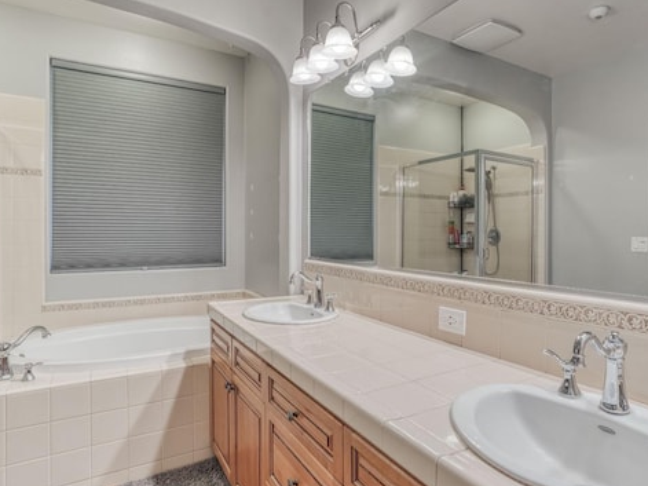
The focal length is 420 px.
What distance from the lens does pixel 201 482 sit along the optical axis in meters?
2.15

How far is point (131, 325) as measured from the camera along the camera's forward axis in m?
3.19

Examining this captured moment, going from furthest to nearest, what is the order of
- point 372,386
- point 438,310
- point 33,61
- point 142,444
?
point 33,61, point 142,444, point 438,310, point 372,386

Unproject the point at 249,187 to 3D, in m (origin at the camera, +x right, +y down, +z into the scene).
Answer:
(-0.61, -0.46, 3.60)

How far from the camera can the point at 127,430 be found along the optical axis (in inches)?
85.2

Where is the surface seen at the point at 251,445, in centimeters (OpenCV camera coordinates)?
(-27, 76, 164)

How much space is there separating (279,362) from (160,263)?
2451 mm

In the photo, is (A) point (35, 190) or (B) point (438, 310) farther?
(A) point (35, 190)

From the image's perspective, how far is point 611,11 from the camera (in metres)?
1.01

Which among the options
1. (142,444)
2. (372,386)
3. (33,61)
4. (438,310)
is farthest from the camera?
(33,61)

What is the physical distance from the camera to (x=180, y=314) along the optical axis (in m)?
3.48

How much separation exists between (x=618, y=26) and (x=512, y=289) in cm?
75

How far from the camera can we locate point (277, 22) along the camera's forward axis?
2462 mm

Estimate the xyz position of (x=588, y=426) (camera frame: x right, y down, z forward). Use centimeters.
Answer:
(56, 39, 87)

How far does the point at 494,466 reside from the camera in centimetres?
68

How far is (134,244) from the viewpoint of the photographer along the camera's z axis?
3.39 meters

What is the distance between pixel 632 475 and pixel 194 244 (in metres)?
3.29

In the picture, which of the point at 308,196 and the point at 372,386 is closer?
the point at 372,386

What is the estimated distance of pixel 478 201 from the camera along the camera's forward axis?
1.49m

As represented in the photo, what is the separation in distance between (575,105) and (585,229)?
0.35 meters

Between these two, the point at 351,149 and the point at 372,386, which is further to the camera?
the point at 351,149

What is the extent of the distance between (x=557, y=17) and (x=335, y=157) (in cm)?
137

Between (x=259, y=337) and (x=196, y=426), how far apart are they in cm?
110
